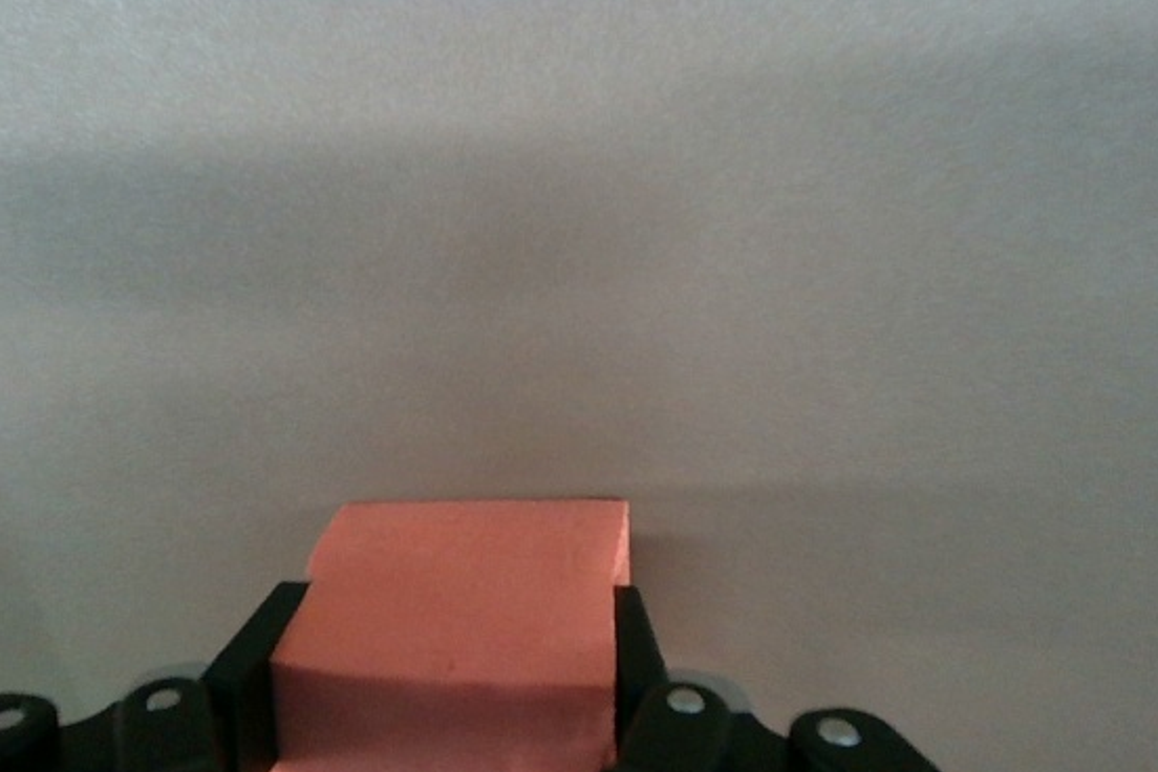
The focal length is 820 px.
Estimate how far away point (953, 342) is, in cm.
15.0
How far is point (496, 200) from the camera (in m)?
0.151
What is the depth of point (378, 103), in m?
0.148
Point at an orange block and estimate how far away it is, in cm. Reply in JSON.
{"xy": [445, 657], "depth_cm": 12.7}
